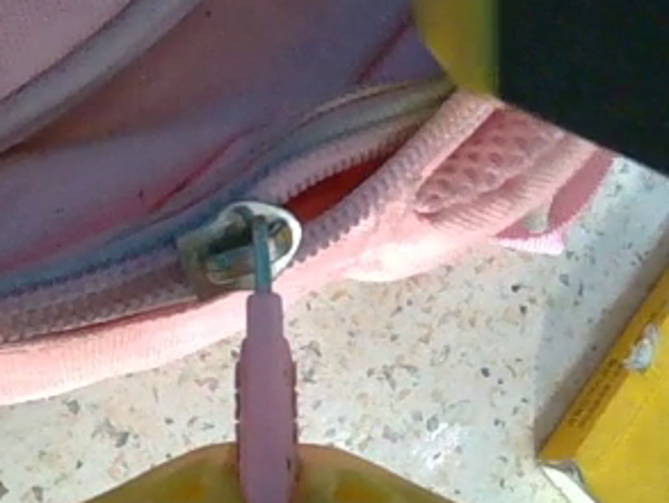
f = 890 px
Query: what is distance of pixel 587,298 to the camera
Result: About 22.5 cm from the camera.
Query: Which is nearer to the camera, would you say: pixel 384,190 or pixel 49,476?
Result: Pixel 384,190 is closest.
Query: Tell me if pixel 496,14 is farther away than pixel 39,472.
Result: Nope
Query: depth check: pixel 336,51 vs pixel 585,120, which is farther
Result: That's pixel 336,51.
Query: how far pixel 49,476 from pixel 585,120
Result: Roughly 12.8 cm.
